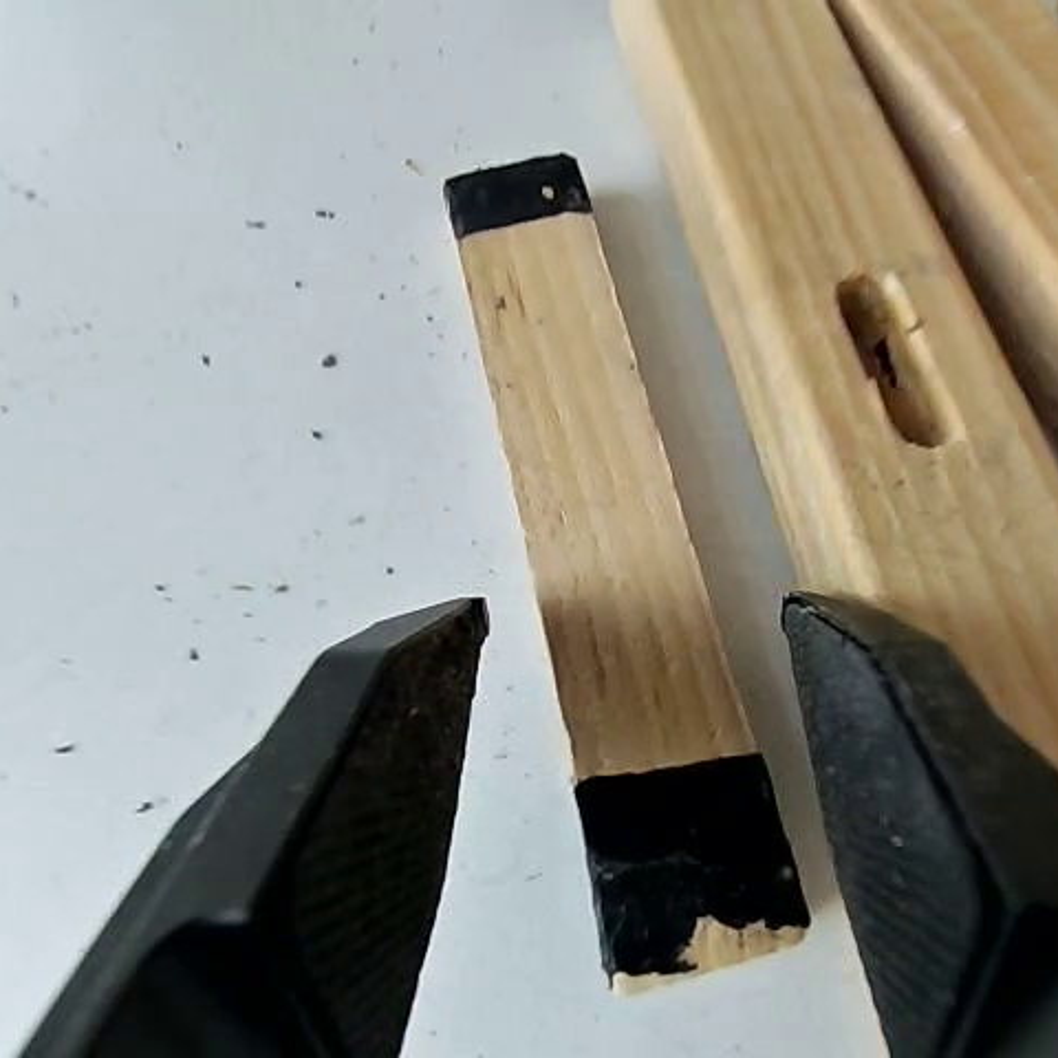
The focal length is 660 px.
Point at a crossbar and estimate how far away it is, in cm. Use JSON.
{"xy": [598, 552], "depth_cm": 10.8}
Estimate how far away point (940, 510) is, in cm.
9.9
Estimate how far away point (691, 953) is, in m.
0.09
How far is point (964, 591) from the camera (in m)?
0.09
